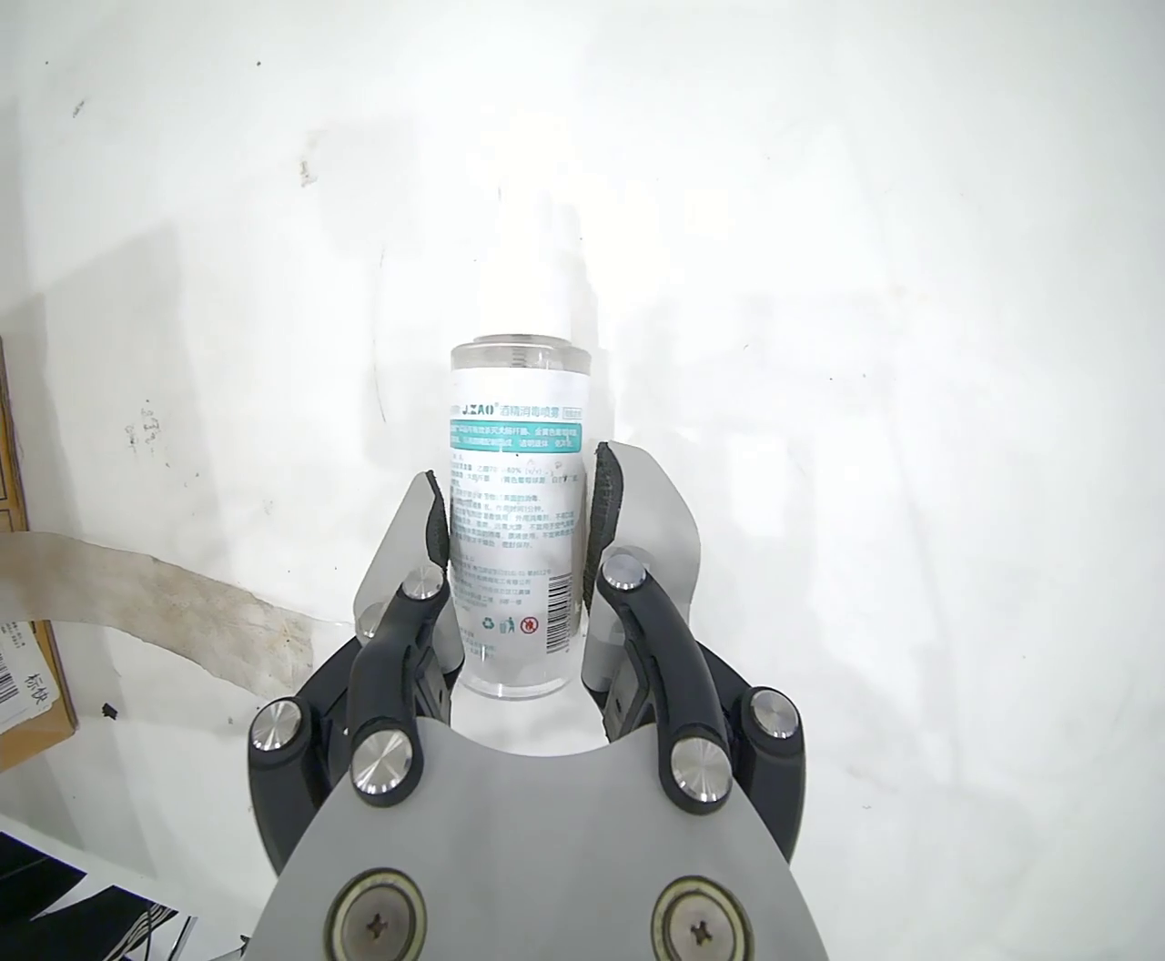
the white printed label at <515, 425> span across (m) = 0.030
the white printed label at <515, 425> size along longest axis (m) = 0.065
